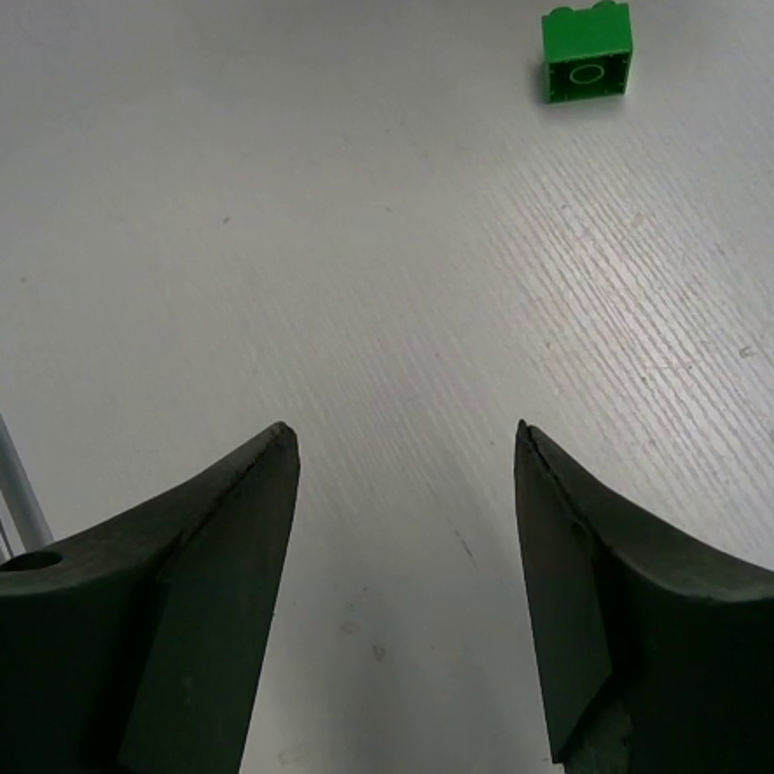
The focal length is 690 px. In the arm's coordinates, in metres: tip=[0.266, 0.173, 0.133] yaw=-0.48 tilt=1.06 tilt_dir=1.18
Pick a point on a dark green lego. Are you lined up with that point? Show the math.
Dark green lego: at (586, 44)
Going straight down, the gripper lands at: (465, 458)
Gap right in the picture ≈ 0.048 m
Gap up in the picture ≈ 0.149 m
Picture right, in the arm's axes = (cos(yaw), sin(yaw)) = (cos(-0.48), sin(-0.48)) = (0.887, -0.462)
Picture up, in the arm's axes = (-sin(yaw), cos(yaw)) = (0.462, 0.887)
Move = gap right × picture right + gap up × picture up = 0.048 × (0.887, -0.462) + 0.149 × (0.462, 0.887) = (0.111, 0.110) m
New position = tip + move = (0.266, 0.173) + (0.111, 0.110) = (0.377, 0.283) m
Distance to move = √(0.111² + 0.110²) = 0.156 m
Lined up (within 0.02 m)? 0.156 ≥ 0.02, so no
